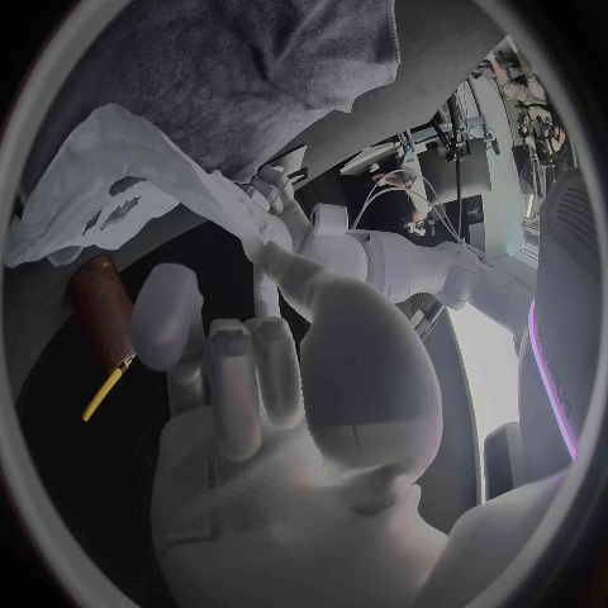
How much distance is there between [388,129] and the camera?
345 mm

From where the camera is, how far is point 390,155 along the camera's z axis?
3.891 ft

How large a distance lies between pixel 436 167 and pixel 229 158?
1.27 m

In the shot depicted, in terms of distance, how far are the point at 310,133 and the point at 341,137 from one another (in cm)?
11.8

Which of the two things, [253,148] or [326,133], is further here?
[326,133]

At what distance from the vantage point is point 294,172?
0.43 metres

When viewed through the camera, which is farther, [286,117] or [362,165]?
[362,165]

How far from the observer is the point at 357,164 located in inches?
49.96

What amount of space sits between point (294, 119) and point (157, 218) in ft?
0.76

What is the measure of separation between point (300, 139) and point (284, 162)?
0.07m

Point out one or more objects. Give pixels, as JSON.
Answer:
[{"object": "holder", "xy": [101, 304]}, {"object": "mask", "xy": [114, 177]}, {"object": "yellow scissor handle", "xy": [108, 388]}]

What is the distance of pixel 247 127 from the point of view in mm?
147

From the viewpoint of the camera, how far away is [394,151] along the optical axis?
1.09 m

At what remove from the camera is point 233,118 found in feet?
0.40

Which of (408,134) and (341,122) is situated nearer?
(341,122)

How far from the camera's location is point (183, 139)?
0.341ft

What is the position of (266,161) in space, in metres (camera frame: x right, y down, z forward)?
(-0.060, -0.208, 0.269)

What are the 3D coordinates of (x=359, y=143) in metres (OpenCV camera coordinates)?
(0.177, -0.377, 0.403)
